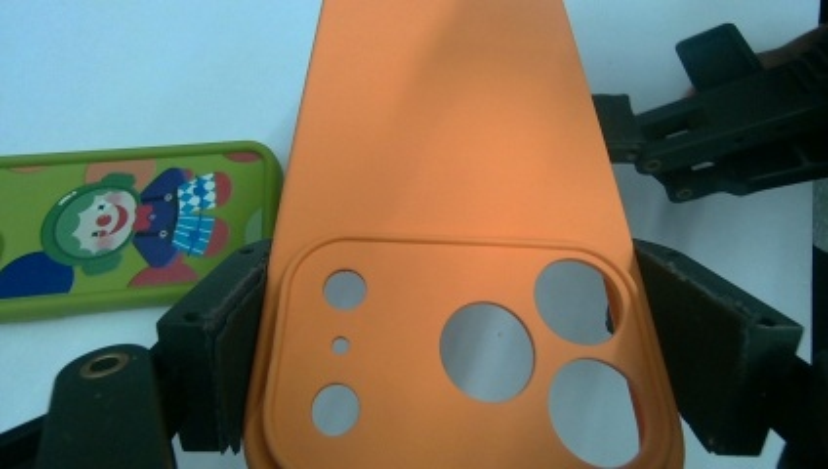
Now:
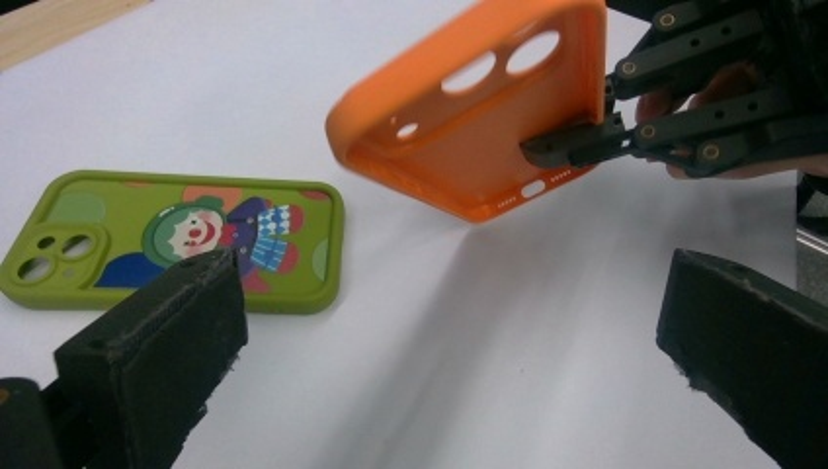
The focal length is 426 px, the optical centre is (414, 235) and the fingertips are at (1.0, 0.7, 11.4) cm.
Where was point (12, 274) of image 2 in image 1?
out of view
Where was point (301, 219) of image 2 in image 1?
[229, 189]
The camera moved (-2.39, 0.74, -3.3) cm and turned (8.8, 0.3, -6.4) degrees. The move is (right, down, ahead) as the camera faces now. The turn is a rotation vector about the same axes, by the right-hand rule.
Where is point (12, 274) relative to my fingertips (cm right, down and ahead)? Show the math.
Same point in image 1: out of view, so can't triangulate
Depth ≈ 18.8 cm
Right of the camera ≈ -17.9 cm
Down from the camera ≈ 1.8 cm
Offset = (right, down, depth) - fingertips = (-17.9, 1.8, 18.8) - (1.0, 0.7, 11.4) = (-18.9, 1.1, 7.4) cm
Would the fingertips close on that exact spot? no
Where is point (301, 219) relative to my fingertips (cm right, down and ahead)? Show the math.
Same point in image 1: (229, 189)
Lens distortion: small
Without the rotation = (229, 189) rotated by (-8.8, -0.3, 6.4) degrees = (231, 234)
Disparity in x = 231 - 301 = -70 px
Pixels from centre = 231 - 414 = -183 px
Depth = (focal length * move right - pixels from centre * move ahead) / disparity = (426 * (-2.39) - (-183) * (-3.3)) / (-70) = (-1018.14 - 603.9) / (-70) = -1622.04 / (-70) = 23.2 cm
Right of the camera = (x - centre x) * depth / focal length = (301 - 414) * 23.2 / 426 = -6.2 cm
Down from the camera = (y - centre y) * depth / focal length = (219 - 235) * 23.2 / 426 = -0.9 cm
Offset = (right, down, depth) - fingertips = (-6.2, -0.9, 23.2) - (1.0, 0.7, 11.4) = (-7.2, -1.6, 11.8) cm
Would the fingertips close on that exact spot? no
